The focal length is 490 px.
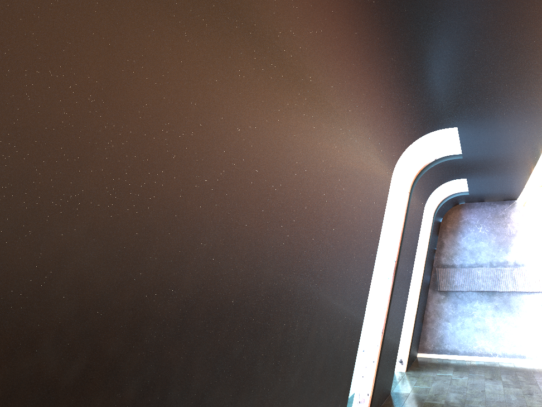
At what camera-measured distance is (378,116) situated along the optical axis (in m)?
3.66

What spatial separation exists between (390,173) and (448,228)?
6.47 metres

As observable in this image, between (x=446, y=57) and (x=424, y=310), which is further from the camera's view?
(x=424, y=310)

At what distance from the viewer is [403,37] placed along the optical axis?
2774 mm

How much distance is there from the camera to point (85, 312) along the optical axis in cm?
137

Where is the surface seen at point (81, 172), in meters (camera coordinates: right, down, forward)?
(-0.48, -0.08, 1.23)

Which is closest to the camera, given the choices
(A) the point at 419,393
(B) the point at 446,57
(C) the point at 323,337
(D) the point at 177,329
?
(D) the point at 177,329

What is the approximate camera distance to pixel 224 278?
6.76 ft

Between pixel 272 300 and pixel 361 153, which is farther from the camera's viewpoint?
pixel 361 153

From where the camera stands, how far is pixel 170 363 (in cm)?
182

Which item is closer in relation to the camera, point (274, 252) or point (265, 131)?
point (265, 131)

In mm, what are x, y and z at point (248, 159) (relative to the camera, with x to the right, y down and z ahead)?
(-94, -180, 2027)

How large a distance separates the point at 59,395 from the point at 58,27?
94 cm

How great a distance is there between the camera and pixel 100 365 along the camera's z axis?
4.85 feet

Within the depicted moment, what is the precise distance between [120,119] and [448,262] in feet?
33.5

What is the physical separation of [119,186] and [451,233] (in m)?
10.2

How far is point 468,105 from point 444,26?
153 centimetres

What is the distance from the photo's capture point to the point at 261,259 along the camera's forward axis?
2.36m

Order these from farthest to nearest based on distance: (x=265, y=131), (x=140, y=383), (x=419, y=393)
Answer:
(x=419, y=393), (x=265, y=131), (x=140, y=383)

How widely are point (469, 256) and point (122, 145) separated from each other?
10185 millimetres

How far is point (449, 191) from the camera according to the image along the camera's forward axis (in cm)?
909

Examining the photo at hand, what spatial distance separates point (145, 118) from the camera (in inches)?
54.9

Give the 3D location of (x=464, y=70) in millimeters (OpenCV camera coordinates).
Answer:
(1336, -915, 3291)
